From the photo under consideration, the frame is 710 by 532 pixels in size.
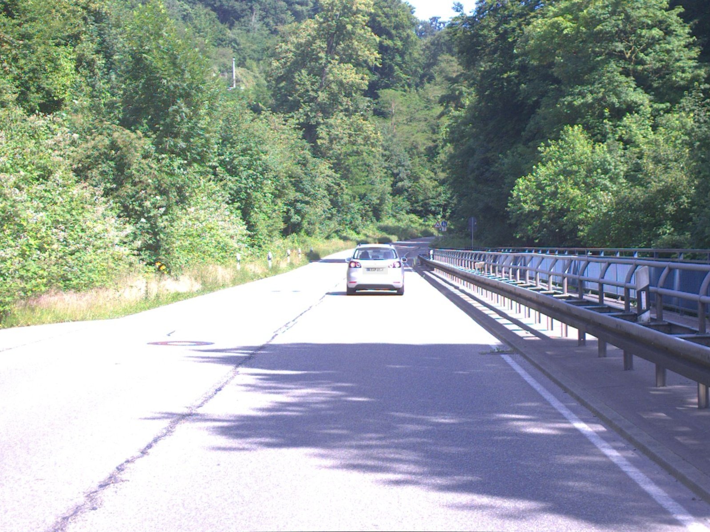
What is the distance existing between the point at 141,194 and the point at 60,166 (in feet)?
21.1

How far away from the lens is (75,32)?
4579 centimetres

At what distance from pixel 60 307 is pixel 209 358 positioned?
12.3 m

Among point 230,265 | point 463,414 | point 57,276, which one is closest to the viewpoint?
point 463,414

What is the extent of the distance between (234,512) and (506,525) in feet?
4.46

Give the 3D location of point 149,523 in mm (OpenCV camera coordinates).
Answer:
(-971, 1213, 7207)

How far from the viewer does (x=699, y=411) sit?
11.5 m

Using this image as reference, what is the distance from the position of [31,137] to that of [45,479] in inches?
1273

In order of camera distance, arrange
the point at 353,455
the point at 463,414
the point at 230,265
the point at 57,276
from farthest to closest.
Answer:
the point at 230,265 → the point at 57,276 → the point at 463,414 → the point at 353,455

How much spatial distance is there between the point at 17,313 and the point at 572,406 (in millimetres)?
17894

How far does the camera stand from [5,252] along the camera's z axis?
2943 cm

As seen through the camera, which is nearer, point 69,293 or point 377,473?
point 377,473

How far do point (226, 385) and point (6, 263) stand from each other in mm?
15942

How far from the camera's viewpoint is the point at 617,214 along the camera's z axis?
64988mm

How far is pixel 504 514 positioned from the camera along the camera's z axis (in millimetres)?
7565

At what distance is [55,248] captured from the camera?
110 ft

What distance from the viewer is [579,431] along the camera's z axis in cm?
1105

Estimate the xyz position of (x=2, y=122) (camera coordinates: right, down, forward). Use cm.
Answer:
(-767, -310, 3315)

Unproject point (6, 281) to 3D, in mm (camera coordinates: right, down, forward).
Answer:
(-6605, 291, 28870)

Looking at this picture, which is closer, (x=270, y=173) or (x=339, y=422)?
(x=339, y=422)

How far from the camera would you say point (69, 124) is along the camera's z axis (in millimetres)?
44113

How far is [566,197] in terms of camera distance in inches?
2773

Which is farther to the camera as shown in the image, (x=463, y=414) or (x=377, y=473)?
(x=463, y=414)
